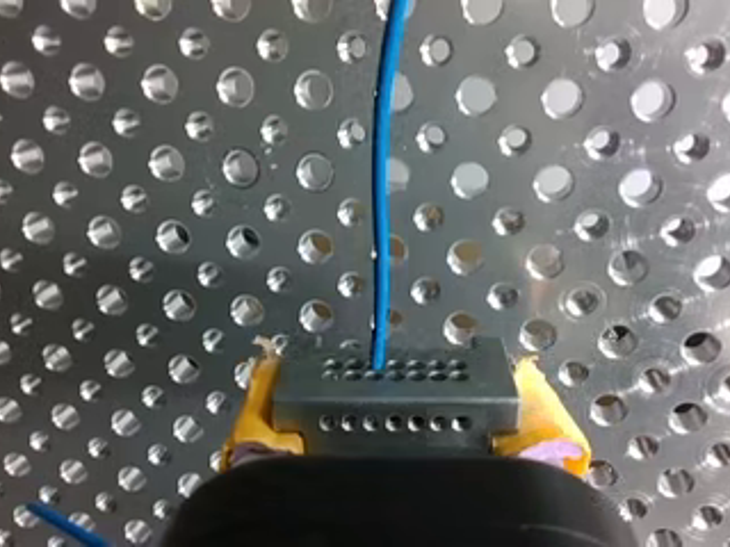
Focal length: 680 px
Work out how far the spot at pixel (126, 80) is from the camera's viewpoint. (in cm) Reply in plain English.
The spot at pixel (126, 80) appears at a camera distance of 18.0 centimetres.
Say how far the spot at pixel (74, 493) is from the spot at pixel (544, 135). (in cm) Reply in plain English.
Taking depth into account, the spot at pixel (74, 493) and the spot at pixel (544, 135) are 18.3 centimetres apart.
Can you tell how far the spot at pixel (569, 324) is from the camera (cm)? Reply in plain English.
The camera depth at the spot at pixel (569, 324) is 17.8 centimetres.
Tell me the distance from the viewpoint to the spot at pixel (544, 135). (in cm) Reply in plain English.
The depth of the spot at pixel (544, 135) is 16.5 centimetres.
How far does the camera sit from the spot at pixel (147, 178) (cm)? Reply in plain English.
The spot at pixel (147, 178) appears at a camera distance of 18.7 centimetres.
